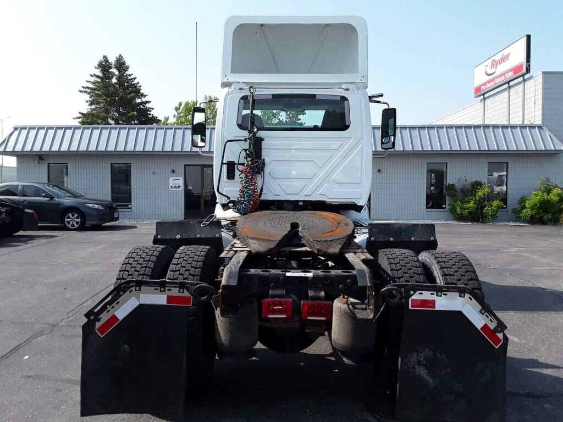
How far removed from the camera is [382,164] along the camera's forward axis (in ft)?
57.2

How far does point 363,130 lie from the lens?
459 centimetres

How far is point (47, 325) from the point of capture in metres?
4.96

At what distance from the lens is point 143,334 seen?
2.62 m

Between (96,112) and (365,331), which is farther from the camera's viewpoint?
(96,112)

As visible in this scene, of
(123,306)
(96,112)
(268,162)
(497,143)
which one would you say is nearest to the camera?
(123,306)

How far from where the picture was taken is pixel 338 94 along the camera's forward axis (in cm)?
470

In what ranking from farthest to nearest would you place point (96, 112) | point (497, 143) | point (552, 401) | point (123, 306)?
1. point (96, 112)
2. point (497, 143)
3. point (552, 401)
4. point (123, 306)

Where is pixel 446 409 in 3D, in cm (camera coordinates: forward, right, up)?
(252, 98, -118)

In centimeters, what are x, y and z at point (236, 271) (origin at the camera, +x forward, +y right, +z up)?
(266, -28, -38)

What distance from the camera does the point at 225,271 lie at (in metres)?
2.66

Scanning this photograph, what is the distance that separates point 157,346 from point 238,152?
2446 mm

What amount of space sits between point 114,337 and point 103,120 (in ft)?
155

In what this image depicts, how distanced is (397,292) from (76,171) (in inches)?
701

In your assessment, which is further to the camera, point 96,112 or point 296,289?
point 96,112

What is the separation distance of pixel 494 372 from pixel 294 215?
1.89 metres

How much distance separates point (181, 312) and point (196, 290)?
176 mm

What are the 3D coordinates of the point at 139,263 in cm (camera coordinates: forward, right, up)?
(300, -100, -37)

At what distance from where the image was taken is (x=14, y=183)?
14148 mm

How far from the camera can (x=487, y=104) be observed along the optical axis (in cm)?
2286

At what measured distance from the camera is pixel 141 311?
8.57 ft

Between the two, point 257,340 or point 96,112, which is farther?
point 96,112

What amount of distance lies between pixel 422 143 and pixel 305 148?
1357 centimetres
